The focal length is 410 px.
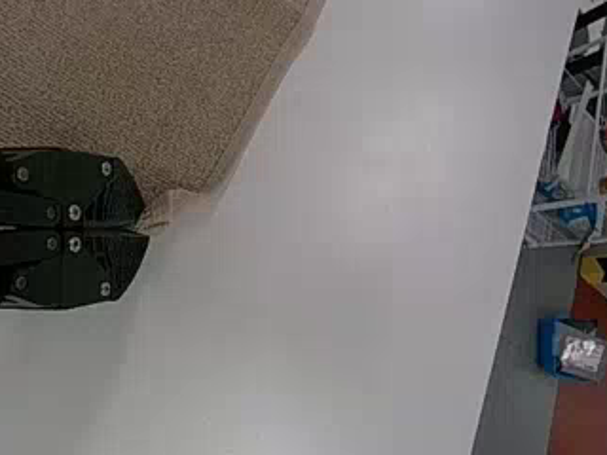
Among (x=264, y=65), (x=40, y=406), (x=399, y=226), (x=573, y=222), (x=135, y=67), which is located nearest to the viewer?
(x=40, y=406)

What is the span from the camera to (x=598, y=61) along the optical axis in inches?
75.27

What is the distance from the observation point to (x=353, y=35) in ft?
1.004

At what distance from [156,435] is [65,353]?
0.061 metres

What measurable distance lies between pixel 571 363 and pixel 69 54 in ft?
6.453

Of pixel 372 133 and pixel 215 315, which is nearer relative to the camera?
pixel 215 315

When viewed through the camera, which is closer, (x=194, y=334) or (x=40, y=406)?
(x=40, y=406)

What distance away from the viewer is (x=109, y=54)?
21.0cm

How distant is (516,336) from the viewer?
168.8cm

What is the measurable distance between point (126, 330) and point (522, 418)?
1872mm

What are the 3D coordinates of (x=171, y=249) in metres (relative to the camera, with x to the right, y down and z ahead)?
(-0.071, 0.012, 0.219)

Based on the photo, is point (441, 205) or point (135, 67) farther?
point (441, 205)

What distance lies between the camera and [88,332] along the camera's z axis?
0.638ft

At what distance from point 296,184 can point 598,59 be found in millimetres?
2246

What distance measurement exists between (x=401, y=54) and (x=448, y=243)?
0.504 feet

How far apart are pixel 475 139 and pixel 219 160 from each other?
231 millimetres

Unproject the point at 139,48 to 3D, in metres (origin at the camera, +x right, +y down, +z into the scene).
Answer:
(-0.089, -0.098, 0.219)

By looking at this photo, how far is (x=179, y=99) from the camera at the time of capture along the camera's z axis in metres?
0.228

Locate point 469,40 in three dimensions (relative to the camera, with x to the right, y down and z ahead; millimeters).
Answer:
(148, -167, 371)

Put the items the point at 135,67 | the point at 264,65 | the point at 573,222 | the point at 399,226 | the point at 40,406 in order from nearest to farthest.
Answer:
the point at 40,406 < the point at 135,67 < the point at 264,65 < the point at 399,226 < the point at 573,222

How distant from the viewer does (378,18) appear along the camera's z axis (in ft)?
1.053

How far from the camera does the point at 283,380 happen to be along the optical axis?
0.243 m

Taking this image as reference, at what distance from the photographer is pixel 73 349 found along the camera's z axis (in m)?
0.190
